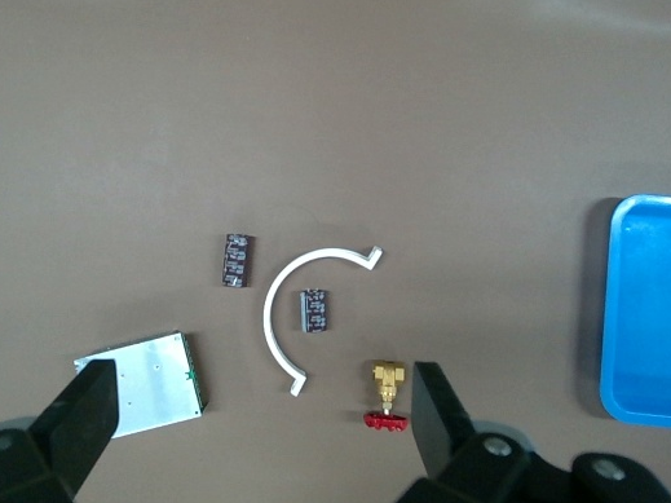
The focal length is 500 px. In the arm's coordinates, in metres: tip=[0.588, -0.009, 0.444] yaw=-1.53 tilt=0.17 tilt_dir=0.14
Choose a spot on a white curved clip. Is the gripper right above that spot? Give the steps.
White curved clip: pixel (367, 261)
Spot straight below the gripper: (296, 278)
Offset right in the image ≈ 0.085 m
Offset up in the image ≈ 0.020 m
Image right, in the arm's axes = (cos(yaw), sin(yaw)) = (cos(-1.53), sin(-1.53)) = (0.041, -0.999)
Image up, in the arm's axes = (-sin(yaw), cos(yaw)) = (0.999, 0.041)
Move = offset right * image right + offset up * image up = 0.085 * (0.041, -0.999) + 0.020 * (0.999, 0.041) = (0.023, -0.084) m
New position = tip + move = (0.588, -0.009) + (0.023, -0.084) = (0.611, -0.093) m
Length of the move = sqrt(0.023^2 + (-0.084)^2) = 0.087 m
Lined up (within 0.02 m)? 0.087 >= 0.02, so no
